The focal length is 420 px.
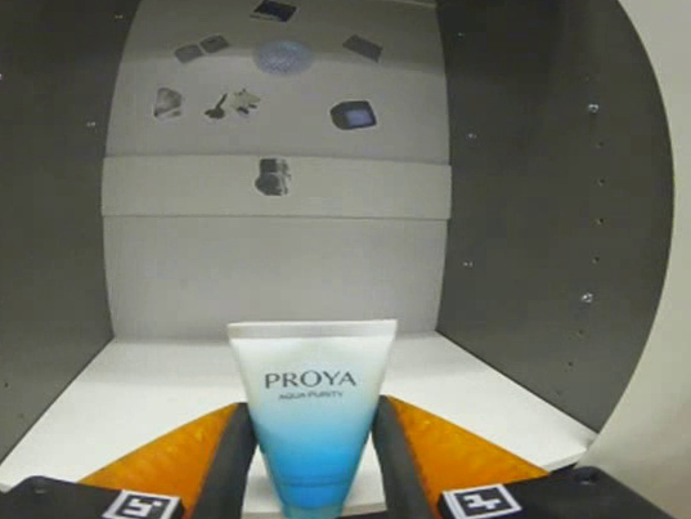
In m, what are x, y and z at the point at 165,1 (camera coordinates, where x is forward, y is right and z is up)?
(0.392, -0.213, 0.368)

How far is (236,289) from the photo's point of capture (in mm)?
450

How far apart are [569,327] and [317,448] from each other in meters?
0.22

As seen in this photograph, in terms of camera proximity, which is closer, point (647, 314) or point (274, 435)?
point (274, 435)

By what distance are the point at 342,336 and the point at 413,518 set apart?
0.07 m

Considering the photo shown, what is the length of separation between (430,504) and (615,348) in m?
0.21

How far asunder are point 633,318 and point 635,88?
0.16 metres

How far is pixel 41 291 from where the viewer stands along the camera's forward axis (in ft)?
0.84

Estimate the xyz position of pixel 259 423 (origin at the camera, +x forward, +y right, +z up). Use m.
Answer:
(0.133, -0.029, -0.065)

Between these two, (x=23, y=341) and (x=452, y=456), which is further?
(x=23, y=341)

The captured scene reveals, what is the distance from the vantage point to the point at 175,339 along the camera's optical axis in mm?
429

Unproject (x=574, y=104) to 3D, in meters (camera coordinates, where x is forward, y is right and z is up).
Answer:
(0.249, 0.165, 0.125)

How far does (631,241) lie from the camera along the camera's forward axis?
0.21m

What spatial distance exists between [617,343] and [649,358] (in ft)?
0.15

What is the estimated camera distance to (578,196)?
0.848 ft

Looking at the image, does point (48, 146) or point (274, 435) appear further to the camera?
point (48, 146)

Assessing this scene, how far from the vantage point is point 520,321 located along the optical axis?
33.2 centimetres

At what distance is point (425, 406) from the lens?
11.84 inches

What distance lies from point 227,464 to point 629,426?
0.703ft

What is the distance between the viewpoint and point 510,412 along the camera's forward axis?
0.28m

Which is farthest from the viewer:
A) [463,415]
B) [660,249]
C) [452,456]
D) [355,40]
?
[355,40]

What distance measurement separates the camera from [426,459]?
10.3 cm

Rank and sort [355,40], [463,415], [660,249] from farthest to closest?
[355,40] > [463,415] > [660,249]
